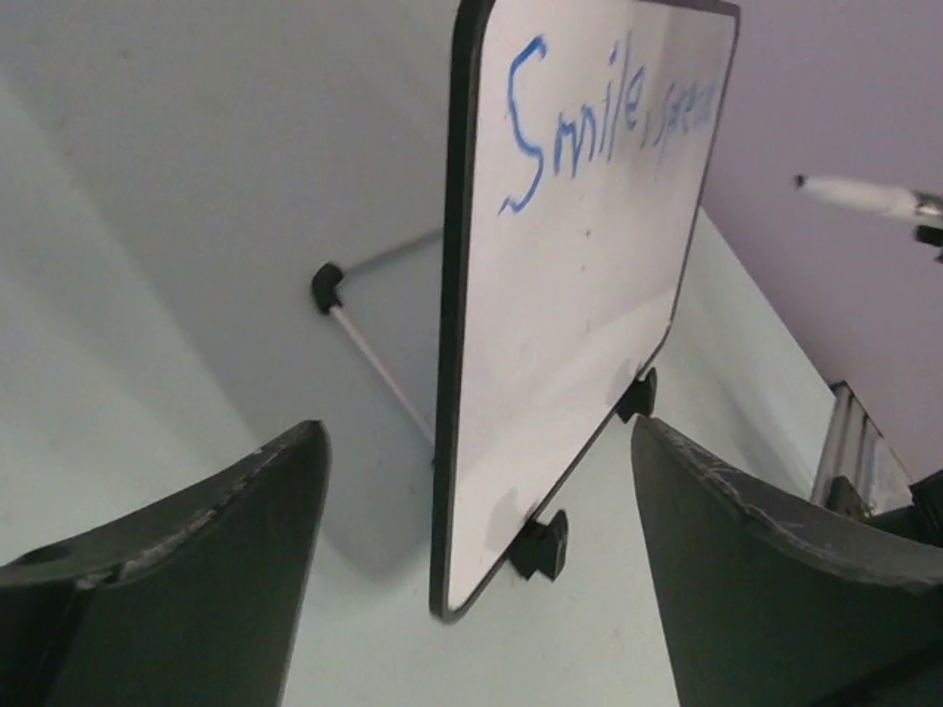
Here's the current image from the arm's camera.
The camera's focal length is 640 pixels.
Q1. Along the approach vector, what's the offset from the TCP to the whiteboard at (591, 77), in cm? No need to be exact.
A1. about 11 cm

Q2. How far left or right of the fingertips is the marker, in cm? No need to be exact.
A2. right by 15 cm

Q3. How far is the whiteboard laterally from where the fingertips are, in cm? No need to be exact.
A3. right by 4 cm

